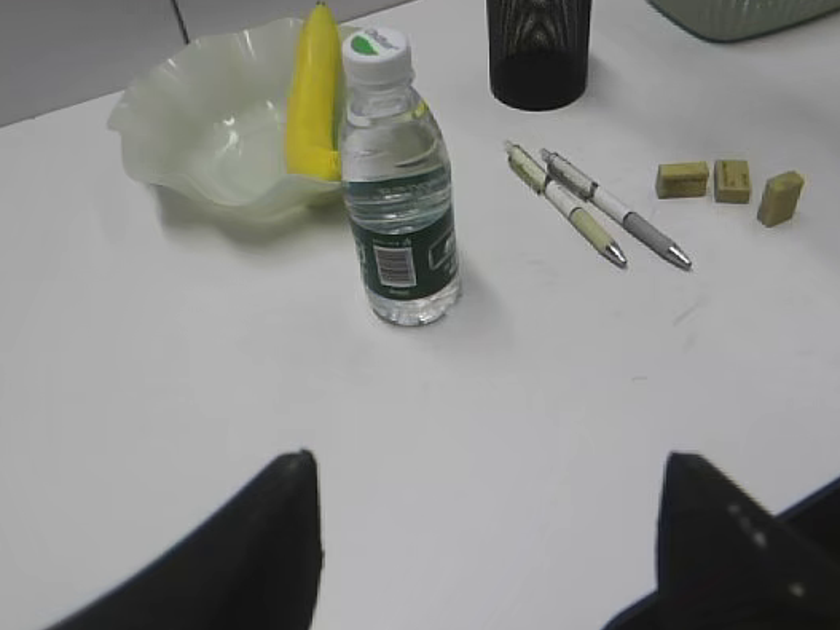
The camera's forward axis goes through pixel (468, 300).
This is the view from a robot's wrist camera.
Prompt: Suppose the fingertips of the gripper sit at the origin. Along the camera axes, x right, y up, z backward, where is the yellow banana, in cm?
Response: (-10.7, 13.0, -40.2)

Prompt: Roughly where is the bottle relative to the camera, in cm? Use x right, y up, z backward for the axes and give x, y, z.
Response: (-3.6, 6.5, -38.8)

